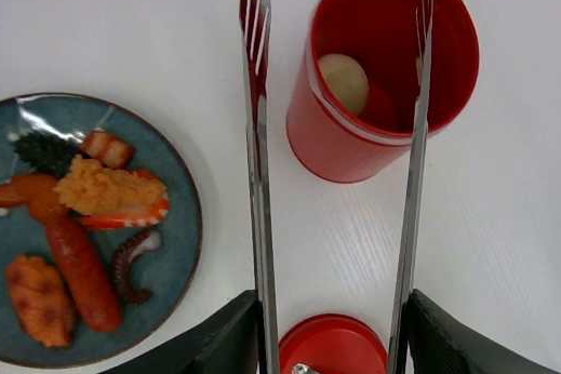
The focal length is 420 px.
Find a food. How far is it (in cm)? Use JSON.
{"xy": [43, 305], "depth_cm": 31.3}
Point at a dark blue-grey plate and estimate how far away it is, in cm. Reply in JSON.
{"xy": [163, 271], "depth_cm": 34.3}
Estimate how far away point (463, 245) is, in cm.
40.8
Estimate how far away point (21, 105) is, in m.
0.321
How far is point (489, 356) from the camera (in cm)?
8.8
